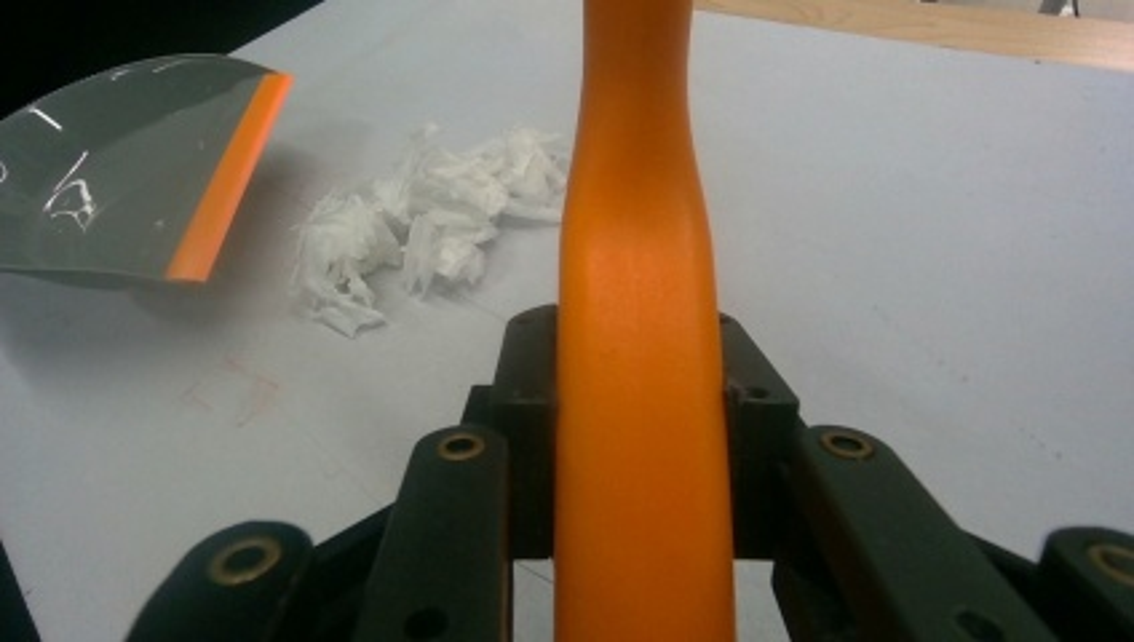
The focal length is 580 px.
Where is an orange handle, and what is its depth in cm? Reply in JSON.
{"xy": [643, 514], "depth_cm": 7.1}
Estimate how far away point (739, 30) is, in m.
0.402
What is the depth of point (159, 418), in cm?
26.4
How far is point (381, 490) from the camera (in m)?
0.222
